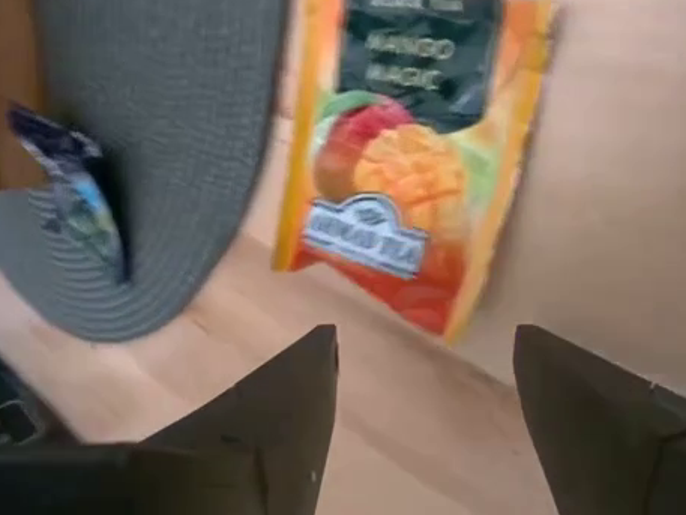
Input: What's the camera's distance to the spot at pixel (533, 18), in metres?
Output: Roughly 0.094 metres from the viewpoint.
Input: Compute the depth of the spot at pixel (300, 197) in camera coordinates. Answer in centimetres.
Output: 13.4 centimetres.
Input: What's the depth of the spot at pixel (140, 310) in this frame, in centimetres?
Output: 22.7 centimetres from the camera.
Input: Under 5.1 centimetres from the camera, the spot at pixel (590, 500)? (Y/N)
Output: N
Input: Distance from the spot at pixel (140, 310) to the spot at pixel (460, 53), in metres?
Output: Close to 0.182 metres.
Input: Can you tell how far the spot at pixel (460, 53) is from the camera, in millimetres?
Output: Close to 105 millimetres.
